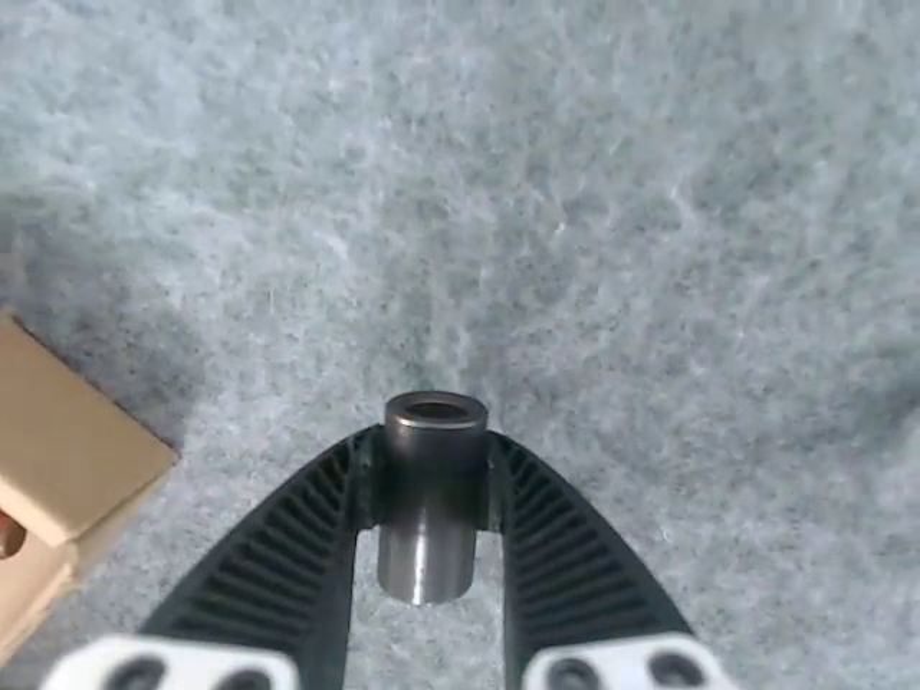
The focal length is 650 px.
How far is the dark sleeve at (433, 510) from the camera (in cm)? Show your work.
True size ≈ 3.9 cm
Opposite edges: (423, 602), (447, 392)
Size in pixels = √((447 - 423)² + (602 - 392)²) = 211 px
Distance = focal length × true size / size in pixels = 650 × 3.9 / 211 = 12.0 cm
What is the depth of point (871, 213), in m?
0.123
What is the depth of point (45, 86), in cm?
13.5
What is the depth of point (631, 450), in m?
0.138
